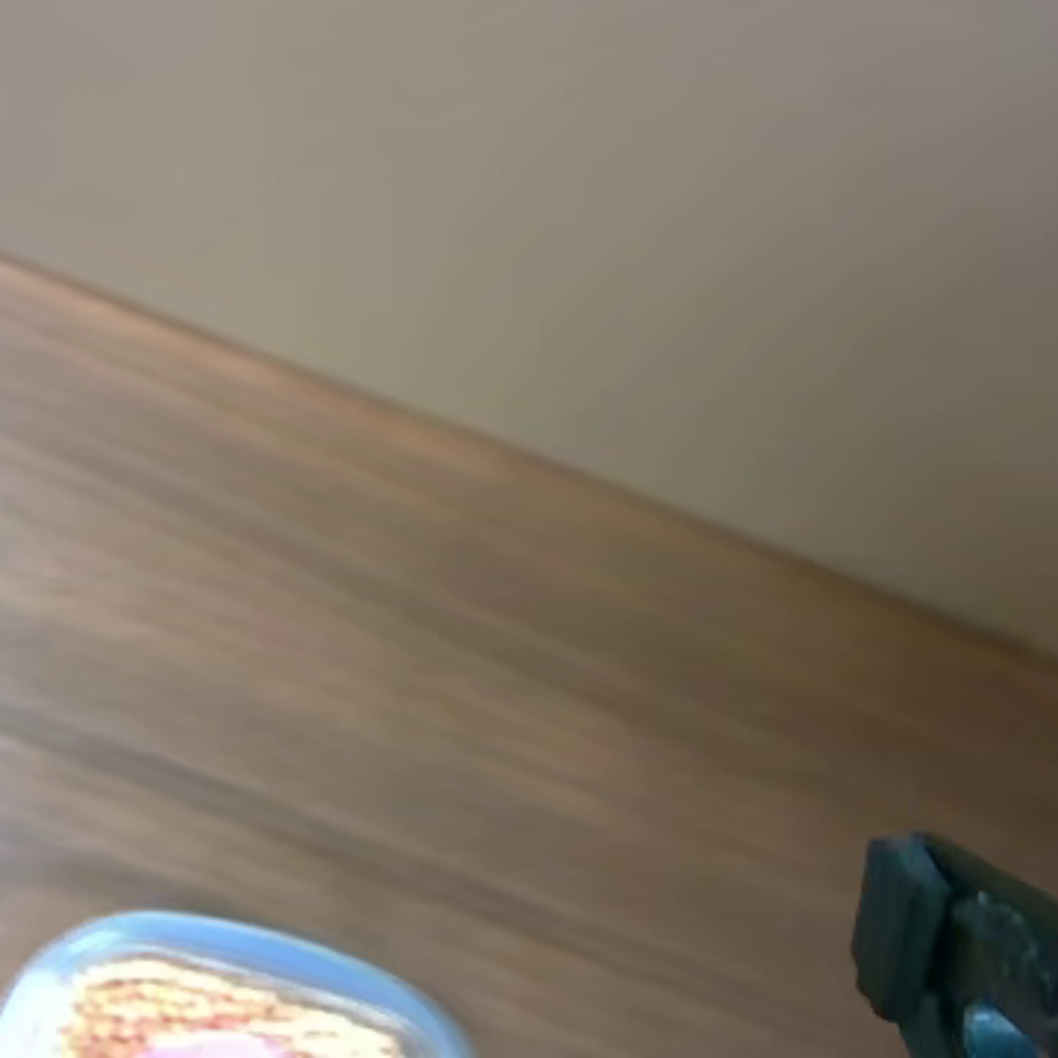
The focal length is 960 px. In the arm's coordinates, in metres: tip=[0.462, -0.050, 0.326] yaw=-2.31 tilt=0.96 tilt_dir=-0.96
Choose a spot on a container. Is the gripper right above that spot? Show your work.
Container: pixel (107, 974)
Spot straight below the gripper: (180, 988)
Gap right in the image ≈ -0.026 m
Gap up in the image ≈ 0.003 m
Image right, in the arm's axes = (cos(yaw), sin(yaw)) = (cos(-2.31), sin(-2.31)) = (-0.674, -0.739)
Image up, in the arm's axes = (-sin(yaw), cos(yaw)) = (0.739, -0.674)
Move = gap right * image right + gap up * image up = -0.026 * (-0.674, -0.739) + 0.003 * (0.739, -0.674) = (0.020, 0.017) m
Target = tip + move = (0.462, -0.050) + (0.020, 0.017) = (0.482, -0.033) m
Length of the move = sqrt(0.020^2 + 0.017^2) = 0.026 m
Lined up (within 0.02 m)? 0.026 >= 0.02, so no
